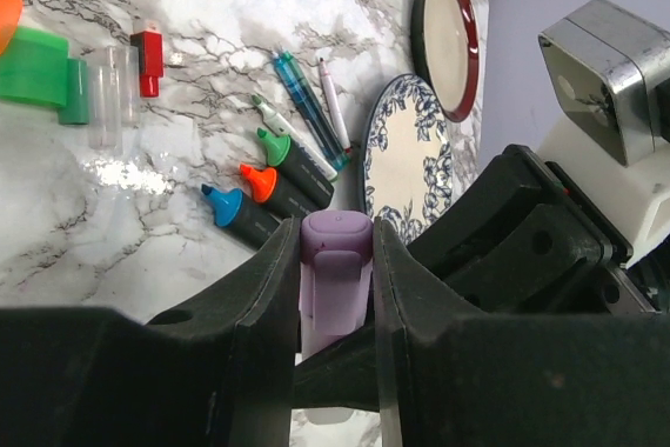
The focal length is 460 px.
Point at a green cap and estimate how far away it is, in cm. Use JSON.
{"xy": [31, 69], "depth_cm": 19.4}
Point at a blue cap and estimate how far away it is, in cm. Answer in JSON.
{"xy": [227, 204], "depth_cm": 28.5}
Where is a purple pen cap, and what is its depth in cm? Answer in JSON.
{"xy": [336, 237], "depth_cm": 13.6}
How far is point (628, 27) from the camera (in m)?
0.131
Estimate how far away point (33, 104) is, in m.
0.204
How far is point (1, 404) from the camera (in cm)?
3.0
